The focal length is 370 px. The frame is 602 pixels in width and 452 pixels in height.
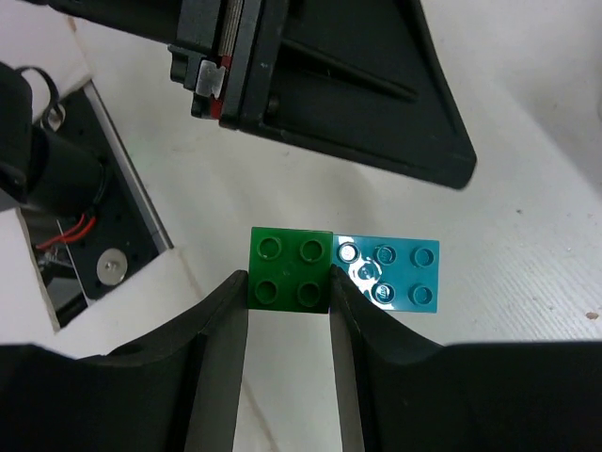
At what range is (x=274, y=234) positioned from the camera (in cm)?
14.1

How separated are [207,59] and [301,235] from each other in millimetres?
69

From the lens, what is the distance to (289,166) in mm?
282

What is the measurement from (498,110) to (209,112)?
209mm

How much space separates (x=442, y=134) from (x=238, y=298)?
0.273ft

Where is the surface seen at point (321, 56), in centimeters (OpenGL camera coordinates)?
(0.5, 4.7, -10.0)

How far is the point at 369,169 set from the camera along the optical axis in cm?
26.4

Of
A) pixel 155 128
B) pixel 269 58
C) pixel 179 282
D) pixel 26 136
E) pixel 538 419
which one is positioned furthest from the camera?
pixel 155 128

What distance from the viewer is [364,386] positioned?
65 millimetres

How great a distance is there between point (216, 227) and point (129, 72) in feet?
0.612

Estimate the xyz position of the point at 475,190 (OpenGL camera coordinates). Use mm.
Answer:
(112, 25, -241)

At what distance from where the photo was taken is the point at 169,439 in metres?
0.065

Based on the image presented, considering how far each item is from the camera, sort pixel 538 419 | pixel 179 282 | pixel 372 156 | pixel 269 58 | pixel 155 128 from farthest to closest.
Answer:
pixel 155 128
pixel 179 282
pixel 372 156
pixel 269 58
pixel 538 419

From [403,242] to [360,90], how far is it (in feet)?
0.239

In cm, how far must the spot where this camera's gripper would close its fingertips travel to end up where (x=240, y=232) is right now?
14.1

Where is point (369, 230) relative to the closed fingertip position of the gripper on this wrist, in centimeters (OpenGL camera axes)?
(5.1, 1.8, -10.6)

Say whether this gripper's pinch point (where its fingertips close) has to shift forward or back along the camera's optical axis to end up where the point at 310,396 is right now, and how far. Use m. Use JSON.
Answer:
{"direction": "forward", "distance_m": 0.095}

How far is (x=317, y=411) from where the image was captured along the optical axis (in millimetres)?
241

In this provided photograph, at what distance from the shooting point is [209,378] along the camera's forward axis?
81 millimetres

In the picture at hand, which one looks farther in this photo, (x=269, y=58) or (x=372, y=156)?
(x=372, y=156)

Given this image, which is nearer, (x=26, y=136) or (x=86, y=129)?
(x=26, y=136)

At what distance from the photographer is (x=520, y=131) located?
0.240 m

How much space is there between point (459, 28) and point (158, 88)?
0.255 meters

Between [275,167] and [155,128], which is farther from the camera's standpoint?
[155,128]

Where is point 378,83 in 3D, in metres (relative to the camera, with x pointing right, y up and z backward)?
(0.022, 0.042, -0.108)

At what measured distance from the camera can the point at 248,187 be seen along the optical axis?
0.289 metres

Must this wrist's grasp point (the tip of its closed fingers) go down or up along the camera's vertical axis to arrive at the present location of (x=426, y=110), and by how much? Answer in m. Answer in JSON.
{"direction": "up", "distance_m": 0.056}
